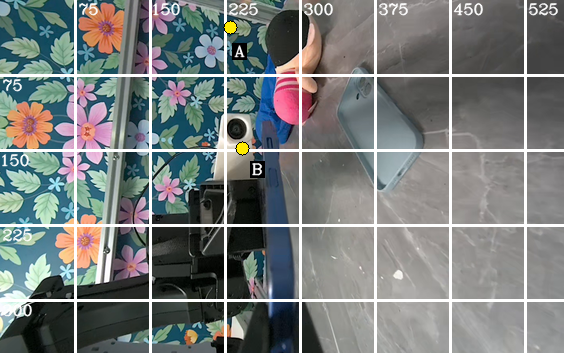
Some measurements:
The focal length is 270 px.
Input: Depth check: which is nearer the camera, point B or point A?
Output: point B
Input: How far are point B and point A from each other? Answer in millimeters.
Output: 628
